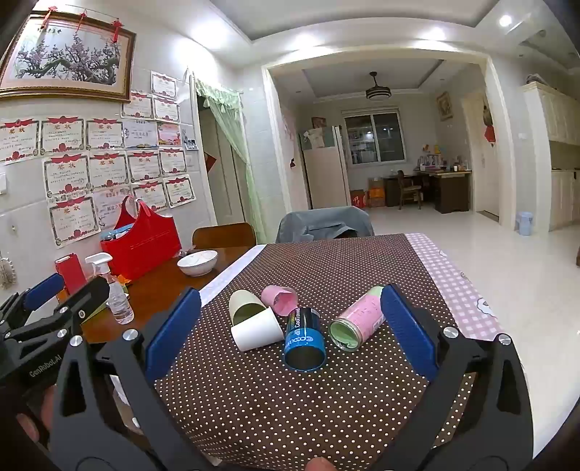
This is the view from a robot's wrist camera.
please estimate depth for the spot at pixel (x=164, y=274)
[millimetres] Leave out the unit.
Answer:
818
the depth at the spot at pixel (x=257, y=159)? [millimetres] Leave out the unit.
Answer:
2552
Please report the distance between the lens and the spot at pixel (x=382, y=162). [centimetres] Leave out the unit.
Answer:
474.9
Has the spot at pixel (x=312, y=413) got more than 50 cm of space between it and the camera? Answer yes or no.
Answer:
no
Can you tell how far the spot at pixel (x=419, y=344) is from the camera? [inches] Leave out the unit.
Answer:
2.7
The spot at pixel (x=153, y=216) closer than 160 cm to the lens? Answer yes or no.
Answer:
yes
